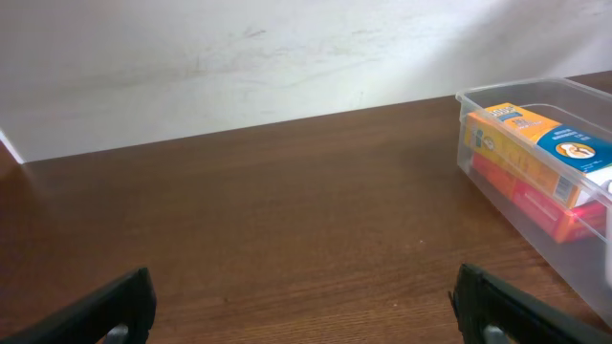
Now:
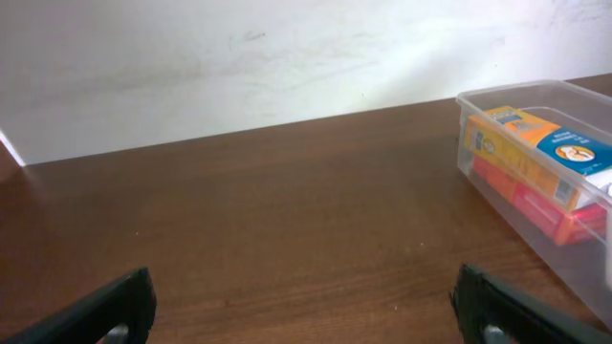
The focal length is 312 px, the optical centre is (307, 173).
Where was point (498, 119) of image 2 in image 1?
[498, 116]
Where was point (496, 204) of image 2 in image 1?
[496, 202]
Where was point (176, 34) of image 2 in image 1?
[175, 31]
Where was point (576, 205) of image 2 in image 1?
[576, 203]
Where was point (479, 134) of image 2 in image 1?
[479, 131]
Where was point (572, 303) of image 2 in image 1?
[571, 300]
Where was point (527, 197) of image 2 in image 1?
[527, 194]
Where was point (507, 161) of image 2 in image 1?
[507, 159]
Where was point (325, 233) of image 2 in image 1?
[324, 231]
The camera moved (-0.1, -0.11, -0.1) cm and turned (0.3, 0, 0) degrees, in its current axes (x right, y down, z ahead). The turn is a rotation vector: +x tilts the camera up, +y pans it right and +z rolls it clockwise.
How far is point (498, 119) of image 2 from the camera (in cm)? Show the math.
Match in image 1: (498, 116)
Lens distortion: small
With the camera's turn undone = (498, 116) rotated by (-0.3, 0, 0) degrees = (498, 118)
Shift in y = 118 - 119 = -1 px, too small to triangulate
Estimated depth ≈ 34.6 cm
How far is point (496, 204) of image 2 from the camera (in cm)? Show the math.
Match in image 1: (496, 202)
Lens distortion: small
With the camera's turn undone = (496, 202) rotated by (-0.3, 0, 0) degrees = (496, 204)
Shift in x = 496 - 496 = 0 px, too small to triangulate
Estimated depth ≈ 34.2 cm
